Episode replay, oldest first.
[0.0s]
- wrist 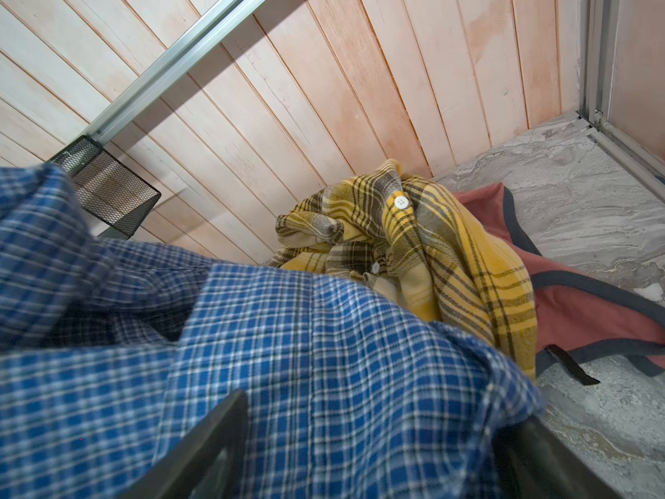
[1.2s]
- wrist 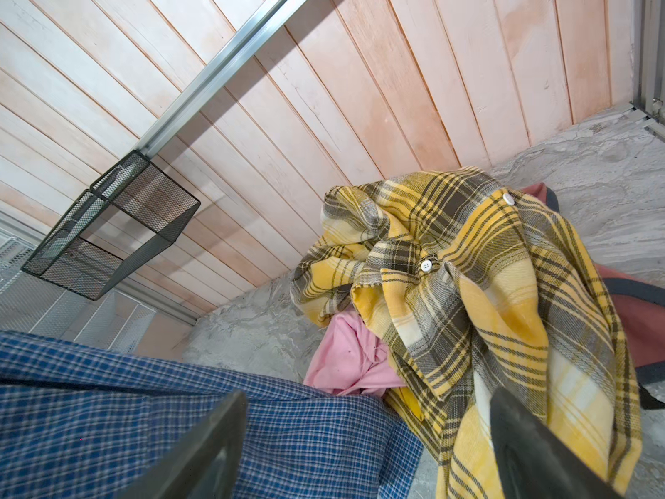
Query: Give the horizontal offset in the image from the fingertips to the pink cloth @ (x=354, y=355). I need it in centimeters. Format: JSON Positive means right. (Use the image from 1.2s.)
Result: {"right_cm": -1.2}
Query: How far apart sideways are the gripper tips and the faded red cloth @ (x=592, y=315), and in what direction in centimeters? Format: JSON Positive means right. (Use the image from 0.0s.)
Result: {"right_cm": 23.5}
